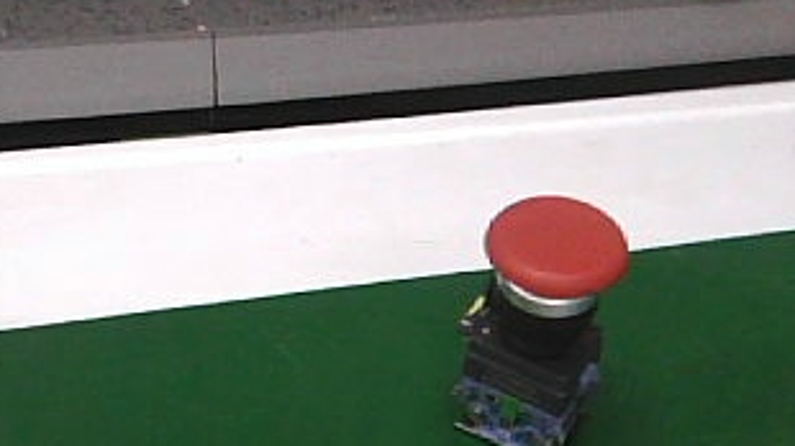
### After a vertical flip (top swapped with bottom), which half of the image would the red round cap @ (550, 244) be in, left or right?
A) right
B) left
A

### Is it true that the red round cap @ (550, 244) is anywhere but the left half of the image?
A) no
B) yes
B

